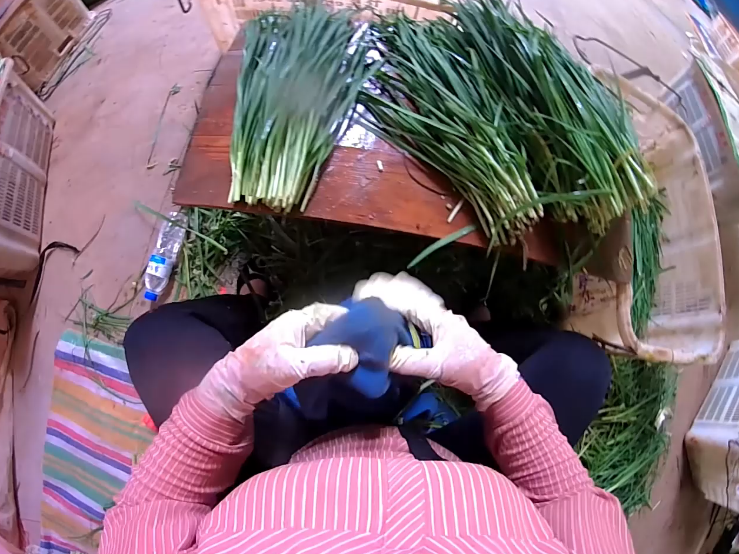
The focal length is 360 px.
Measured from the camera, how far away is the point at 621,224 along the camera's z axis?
0.52m

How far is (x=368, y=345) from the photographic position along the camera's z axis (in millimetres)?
295

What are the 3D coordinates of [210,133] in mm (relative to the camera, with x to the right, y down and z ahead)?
(-251, -239, 512)

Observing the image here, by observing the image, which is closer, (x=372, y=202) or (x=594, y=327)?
(x=372, y=202)

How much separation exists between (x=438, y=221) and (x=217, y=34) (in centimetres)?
82.0

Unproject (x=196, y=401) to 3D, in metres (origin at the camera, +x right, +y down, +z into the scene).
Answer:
(-0.148, 0.107, 0.272)

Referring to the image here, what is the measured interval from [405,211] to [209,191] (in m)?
0.29

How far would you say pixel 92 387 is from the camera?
2.304 feet

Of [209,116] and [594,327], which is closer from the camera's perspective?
[209,116]

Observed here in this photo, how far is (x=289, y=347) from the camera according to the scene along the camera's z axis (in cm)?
28.1

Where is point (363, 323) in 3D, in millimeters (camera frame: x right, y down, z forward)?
(-5, 38, 295)

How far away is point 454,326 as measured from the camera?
34.2 centimetres

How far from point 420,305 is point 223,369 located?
0.20 metres

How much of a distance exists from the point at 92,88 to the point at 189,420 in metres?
1.32

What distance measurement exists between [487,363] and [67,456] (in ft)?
3.71

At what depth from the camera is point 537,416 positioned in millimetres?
312

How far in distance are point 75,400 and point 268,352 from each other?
0.87 meters

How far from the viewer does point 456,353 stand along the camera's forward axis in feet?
1.07

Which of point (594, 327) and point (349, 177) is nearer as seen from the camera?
point (349, 177)

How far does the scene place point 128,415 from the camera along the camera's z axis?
0.73m

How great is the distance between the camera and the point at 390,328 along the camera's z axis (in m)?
0.31
